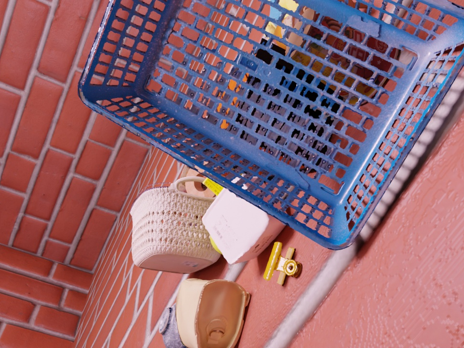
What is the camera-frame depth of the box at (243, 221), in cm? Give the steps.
Edge pixels: (207, 209), (267, 247)
Real size across the view ≈ 10.7 cm
Apparent size = √((267 − 207)² + (247 − 209)²) = 71 px
Focal length ≈ 440 px
Distance from the camera = focal length × real size ÷ apparent size = 440 × 10.7 ÷ 71 = 66.3 cm
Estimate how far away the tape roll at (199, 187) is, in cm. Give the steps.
Edge pixels: (187, 168), (214, 197)
Real size across the view ≈ 8.9 cm
Apparent size = √((214 − 187)² + (197 − 168)²) = 40 px
Distance from the camera = focal length × real size ÷ apparent size = 440 × 8.9 ÷ 40 = 97.9 cm
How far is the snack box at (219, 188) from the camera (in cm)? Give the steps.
Edge pixels: (205, 186), (245, 186)
Real size across the view ≈ 6.9 cm
Apparent size = 245 − 205 = 40 px
Distance from the camera = focal length × real size ÷ apparent size = 440 × 6.9 ÷ 40 = 75.9 cm
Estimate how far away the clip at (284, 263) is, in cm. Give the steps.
Edge pixels: (292, 247), (279, 285)
Real size across the view ≈ 5.1 cm
Apparent size = √((292 − 279)² + (285 − 247)²) = 40 px
Distance from the camera = focal length × real size ÷ apparent size = 440 × 5.1 ÷ 40 = 56.1 cm
